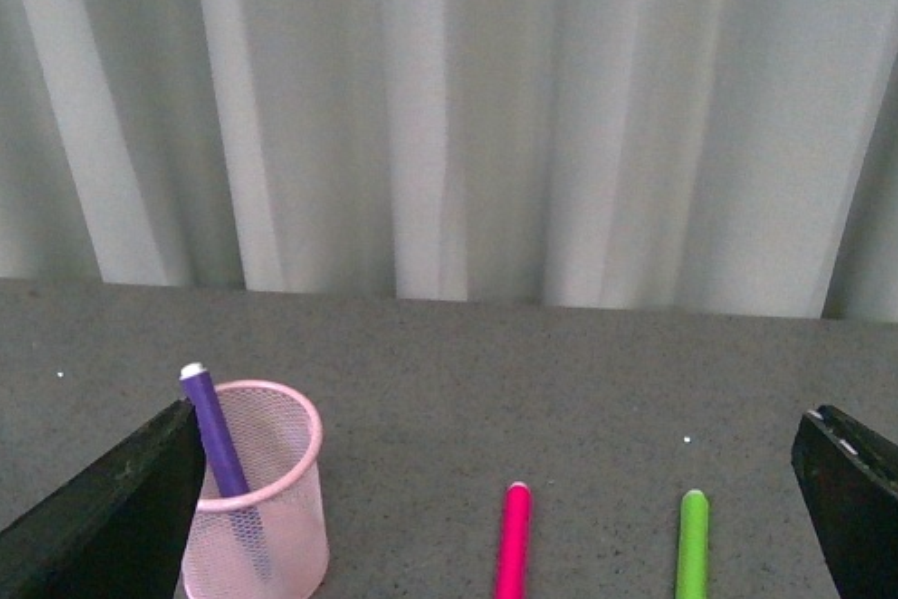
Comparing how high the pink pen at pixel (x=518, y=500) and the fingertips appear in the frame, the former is lower.
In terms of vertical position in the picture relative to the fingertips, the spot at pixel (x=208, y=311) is further up.
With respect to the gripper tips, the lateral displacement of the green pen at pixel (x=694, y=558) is 5.5 inches to the right.
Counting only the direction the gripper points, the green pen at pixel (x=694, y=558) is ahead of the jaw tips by 7.4 inches.
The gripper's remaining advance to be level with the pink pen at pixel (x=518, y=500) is 9.1 inches.
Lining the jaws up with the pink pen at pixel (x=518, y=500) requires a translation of 1.8 inches to the right and 10.8 inches down.
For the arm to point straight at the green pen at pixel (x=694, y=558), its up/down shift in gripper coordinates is 10.7 inches down.
